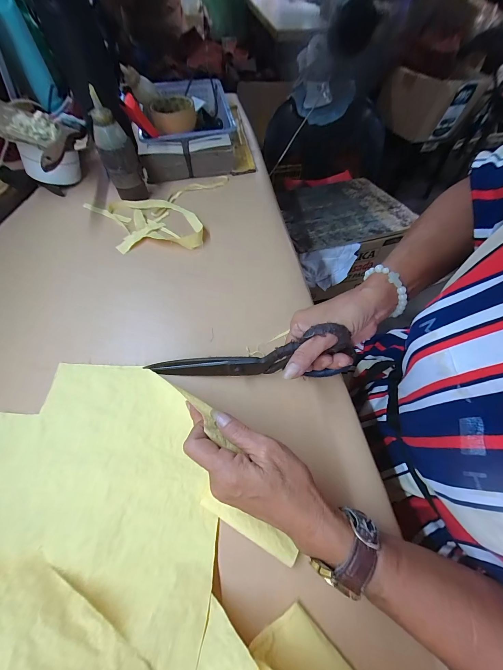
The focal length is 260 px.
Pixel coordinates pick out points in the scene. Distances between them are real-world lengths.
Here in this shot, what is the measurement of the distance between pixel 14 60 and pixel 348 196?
30.28 inches

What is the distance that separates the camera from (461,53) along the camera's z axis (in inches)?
52.96

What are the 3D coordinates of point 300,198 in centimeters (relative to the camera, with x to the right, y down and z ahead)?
(13.7, -38.0, 73.8)

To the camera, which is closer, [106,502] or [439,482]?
[439,482]

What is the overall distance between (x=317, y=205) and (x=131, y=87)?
47.7cm

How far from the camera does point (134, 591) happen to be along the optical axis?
0.694 feet

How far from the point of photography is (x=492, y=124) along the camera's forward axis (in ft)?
6.040

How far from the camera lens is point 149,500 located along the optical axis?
0.249 meters

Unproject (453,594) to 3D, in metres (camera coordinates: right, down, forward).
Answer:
(0.135, 0.174, 0.177)

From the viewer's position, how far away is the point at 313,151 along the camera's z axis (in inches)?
36.52

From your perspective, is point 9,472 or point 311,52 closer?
point 9,472

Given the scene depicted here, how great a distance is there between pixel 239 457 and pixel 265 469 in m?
0.021

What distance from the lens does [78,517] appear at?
0.798ft

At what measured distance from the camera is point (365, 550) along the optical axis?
0.183m

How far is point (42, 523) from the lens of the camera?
24.2 cm

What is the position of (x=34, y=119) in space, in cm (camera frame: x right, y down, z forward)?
(-33.7, -33.5, 41.0)

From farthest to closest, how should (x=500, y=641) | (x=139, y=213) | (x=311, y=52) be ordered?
(x=311, y=52)
(x=139, y=213)
(x=500, y=641)

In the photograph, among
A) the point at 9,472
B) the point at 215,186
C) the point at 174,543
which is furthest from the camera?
the point at 215,186

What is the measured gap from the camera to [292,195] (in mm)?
745

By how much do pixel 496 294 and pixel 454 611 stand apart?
0.206 m

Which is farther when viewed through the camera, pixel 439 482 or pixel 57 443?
pixel 57 443

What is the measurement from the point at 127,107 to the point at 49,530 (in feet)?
1.794

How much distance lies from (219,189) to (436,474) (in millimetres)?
510
